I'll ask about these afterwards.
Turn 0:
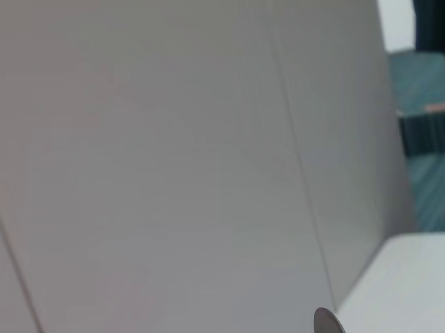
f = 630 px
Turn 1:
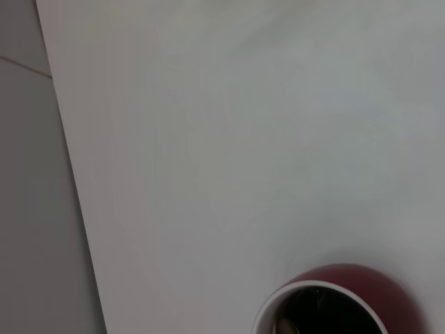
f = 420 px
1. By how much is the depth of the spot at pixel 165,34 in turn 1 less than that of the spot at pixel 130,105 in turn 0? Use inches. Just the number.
3.9
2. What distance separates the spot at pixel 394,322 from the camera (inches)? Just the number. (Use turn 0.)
27.3
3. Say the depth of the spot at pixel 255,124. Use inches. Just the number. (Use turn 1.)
14.3
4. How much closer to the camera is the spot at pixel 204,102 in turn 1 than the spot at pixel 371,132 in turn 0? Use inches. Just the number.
25.0
